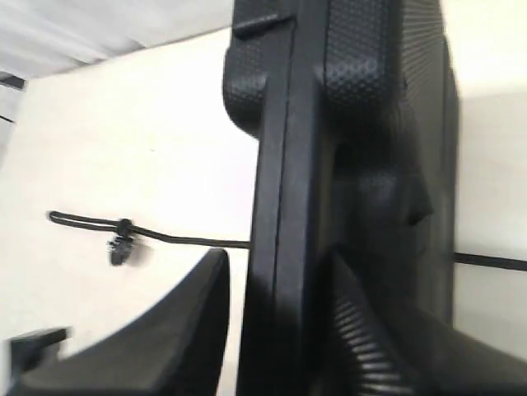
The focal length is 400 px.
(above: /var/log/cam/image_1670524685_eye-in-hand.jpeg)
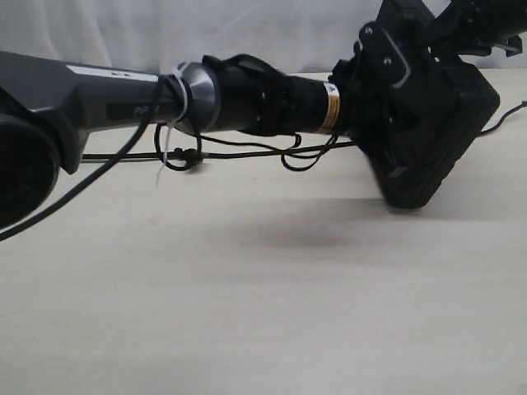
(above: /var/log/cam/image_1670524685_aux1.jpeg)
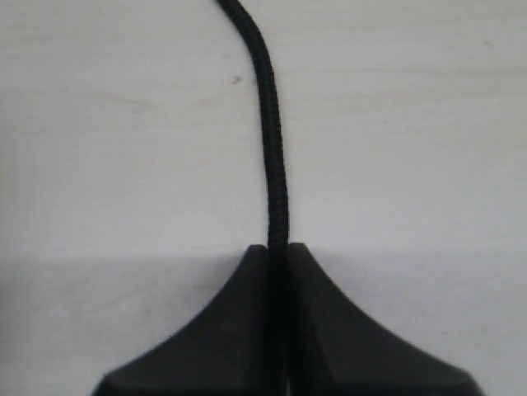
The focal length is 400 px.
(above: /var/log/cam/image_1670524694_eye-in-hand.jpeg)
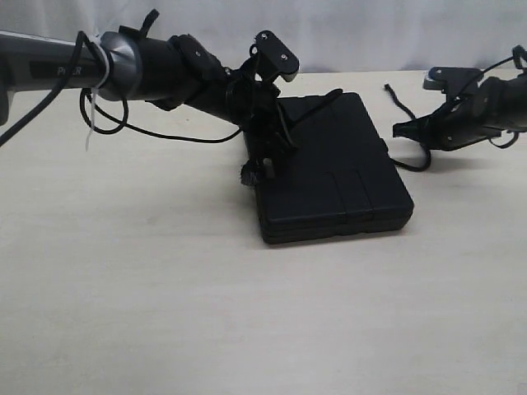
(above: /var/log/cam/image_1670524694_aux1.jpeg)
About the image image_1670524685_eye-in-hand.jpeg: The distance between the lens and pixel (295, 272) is nine centimetres.
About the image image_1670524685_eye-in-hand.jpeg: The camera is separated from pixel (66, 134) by sixty-five centimetres.
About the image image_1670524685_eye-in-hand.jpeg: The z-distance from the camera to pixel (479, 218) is twenty-eight centimetres.
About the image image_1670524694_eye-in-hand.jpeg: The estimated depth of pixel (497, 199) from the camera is thirteen centimetres.
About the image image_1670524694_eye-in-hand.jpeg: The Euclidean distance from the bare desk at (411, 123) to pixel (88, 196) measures eleven centimetres.
